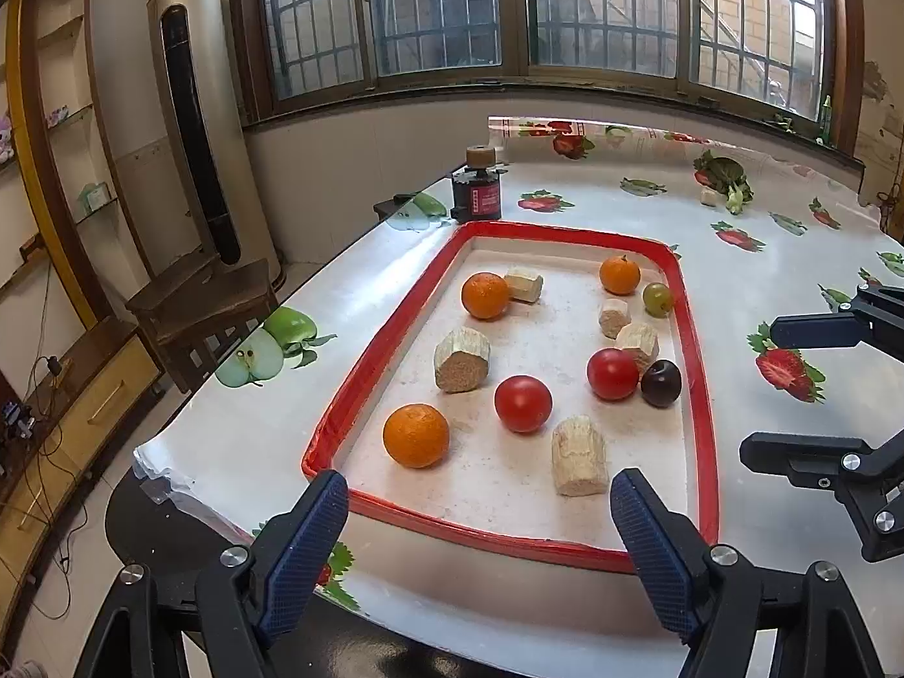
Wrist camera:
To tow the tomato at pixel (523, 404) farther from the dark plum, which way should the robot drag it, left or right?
left
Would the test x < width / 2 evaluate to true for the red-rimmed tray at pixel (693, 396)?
no
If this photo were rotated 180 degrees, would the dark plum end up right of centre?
no
